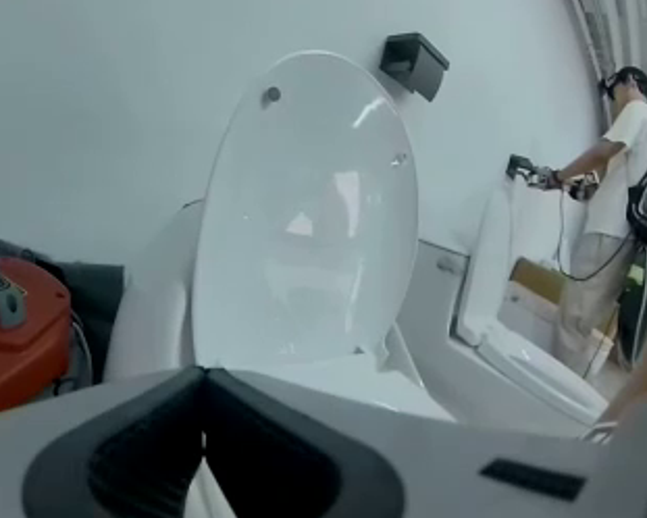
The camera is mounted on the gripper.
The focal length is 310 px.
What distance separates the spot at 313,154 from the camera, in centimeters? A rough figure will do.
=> 37 cm
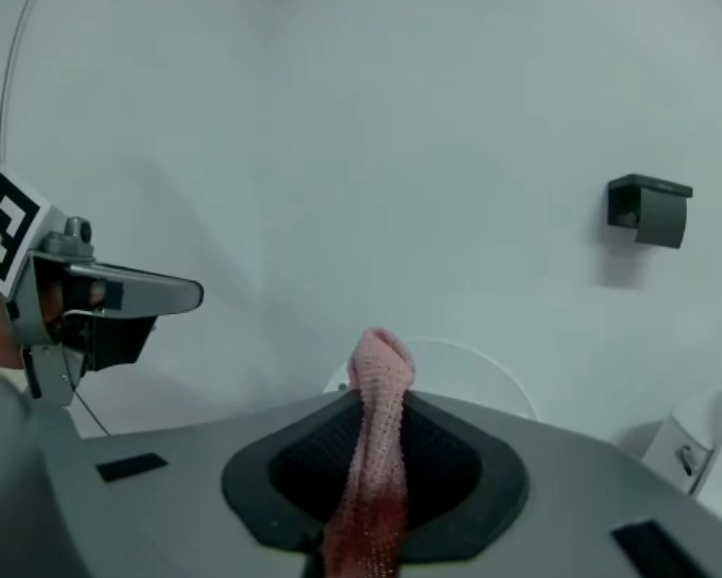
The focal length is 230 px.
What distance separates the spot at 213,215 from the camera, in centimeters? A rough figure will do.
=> 64 cm
